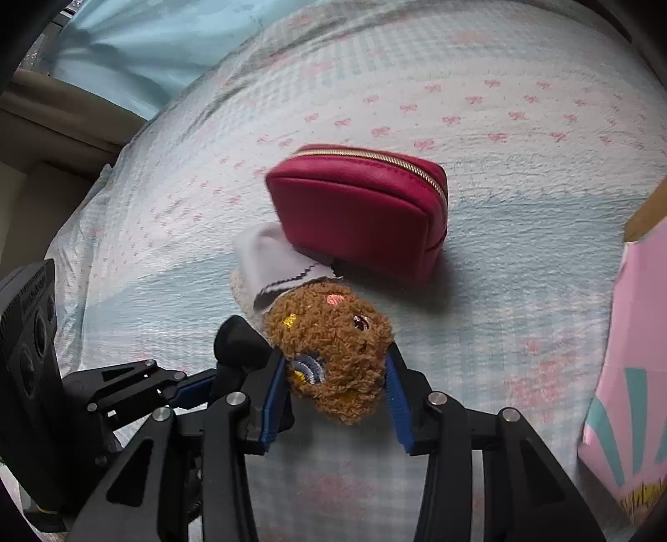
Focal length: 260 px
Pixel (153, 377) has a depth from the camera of 4.2in.
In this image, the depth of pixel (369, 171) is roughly 3.9in.
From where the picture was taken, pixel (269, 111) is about 9.8in away.
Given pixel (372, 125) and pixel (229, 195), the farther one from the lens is pixel (229, 195).
